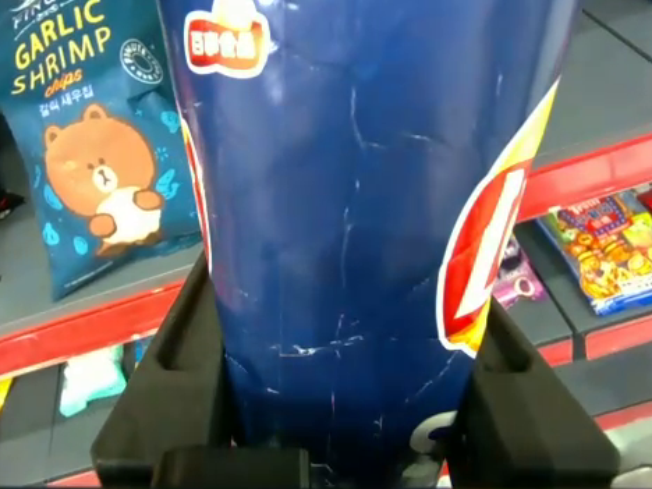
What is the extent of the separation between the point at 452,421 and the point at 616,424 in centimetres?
109.3

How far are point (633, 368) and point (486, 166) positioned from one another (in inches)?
45.13

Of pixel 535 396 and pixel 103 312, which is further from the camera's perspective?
pixel 103 312

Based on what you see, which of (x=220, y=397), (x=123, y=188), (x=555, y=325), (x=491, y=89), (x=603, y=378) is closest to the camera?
(x=491, y=89)

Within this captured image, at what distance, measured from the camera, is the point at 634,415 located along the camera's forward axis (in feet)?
3.13

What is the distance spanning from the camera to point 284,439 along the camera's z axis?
0.224ft

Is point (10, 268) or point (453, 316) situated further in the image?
point (10, 268)

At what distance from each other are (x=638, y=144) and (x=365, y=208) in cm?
38.9

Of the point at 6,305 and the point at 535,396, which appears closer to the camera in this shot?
the point at 535,396

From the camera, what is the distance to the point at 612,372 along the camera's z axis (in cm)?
97.9

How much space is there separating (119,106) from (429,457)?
310 mm

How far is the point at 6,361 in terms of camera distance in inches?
14.97

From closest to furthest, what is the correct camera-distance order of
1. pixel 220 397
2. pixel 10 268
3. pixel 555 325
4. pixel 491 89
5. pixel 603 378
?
pixel 491 89 → pixel 220 397 → pixel 10 268 → pixel 555 325 → pixel 603 378

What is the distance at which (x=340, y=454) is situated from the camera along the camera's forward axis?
0.07 m

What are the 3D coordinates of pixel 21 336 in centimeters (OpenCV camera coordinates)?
(-26.2, 8.0, 37.1)

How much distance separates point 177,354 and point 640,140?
0.39 metres

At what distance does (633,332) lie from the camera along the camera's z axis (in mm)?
692

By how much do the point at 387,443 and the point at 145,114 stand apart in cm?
30.3

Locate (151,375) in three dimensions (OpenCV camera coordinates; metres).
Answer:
(-0.025, 0.019, 0.064)

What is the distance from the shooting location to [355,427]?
65 millimetres

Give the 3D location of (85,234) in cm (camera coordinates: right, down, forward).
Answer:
(-18.2, -0.7, 33.2)

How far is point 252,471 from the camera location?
0.168 ft

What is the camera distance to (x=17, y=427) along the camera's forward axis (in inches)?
29.63
